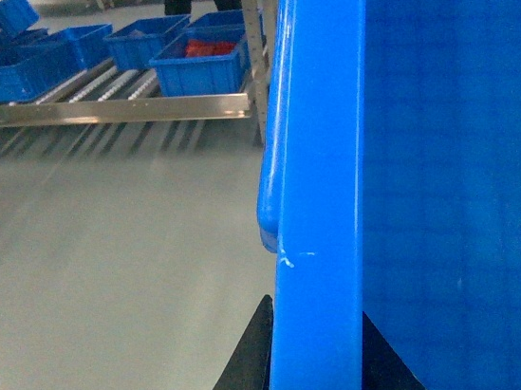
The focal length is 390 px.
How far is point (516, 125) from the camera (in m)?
0.229
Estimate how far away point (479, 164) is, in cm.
22.8
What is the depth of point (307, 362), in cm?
6.3
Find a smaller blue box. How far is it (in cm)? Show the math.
Position in the image: (182, 75)
Edges: (151, 64), (248, 59)
Size in the image = √((248 − 151)² + (64 − 59)²) = 97 px
Actual size ≈ 39.8 cm
Distance = focal length × actual size / size in the image = 390 × 39.8 / 97 = 160.0 cm
